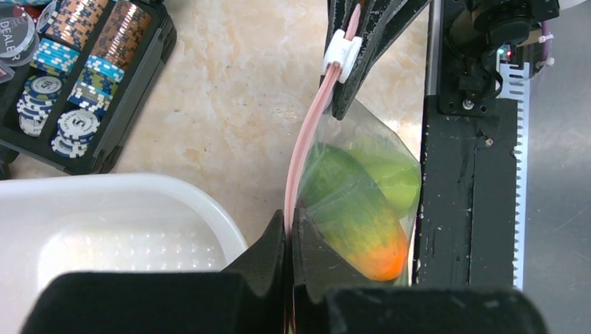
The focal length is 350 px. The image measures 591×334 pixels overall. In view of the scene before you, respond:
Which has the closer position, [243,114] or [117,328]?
[117,328]

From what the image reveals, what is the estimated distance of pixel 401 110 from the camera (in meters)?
0.433

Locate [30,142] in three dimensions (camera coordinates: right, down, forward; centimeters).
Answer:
(-27.9, -2.6, 35.8)

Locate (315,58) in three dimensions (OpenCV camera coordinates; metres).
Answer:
(0.025, -0.136, 0.435)

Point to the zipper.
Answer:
[303,139]

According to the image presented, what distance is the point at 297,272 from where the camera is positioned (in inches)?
3.29

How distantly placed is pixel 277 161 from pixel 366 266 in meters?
0.218

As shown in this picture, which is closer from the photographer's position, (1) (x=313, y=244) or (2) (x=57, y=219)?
(1) (x=313, y=244)

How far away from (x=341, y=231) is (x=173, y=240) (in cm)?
25.3

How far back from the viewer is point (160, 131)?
41.5cm

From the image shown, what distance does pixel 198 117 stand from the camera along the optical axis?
41.9cm

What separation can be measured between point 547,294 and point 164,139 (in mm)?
495

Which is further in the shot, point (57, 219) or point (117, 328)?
point (57, 219)

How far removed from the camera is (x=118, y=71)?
362 millimetres

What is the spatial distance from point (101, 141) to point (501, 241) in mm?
471

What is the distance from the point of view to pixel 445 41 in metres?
0.432

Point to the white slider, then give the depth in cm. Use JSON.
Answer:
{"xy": [341, 53], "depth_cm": 11.9}

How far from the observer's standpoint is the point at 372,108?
1.415 feet

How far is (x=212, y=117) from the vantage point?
0.420 metres
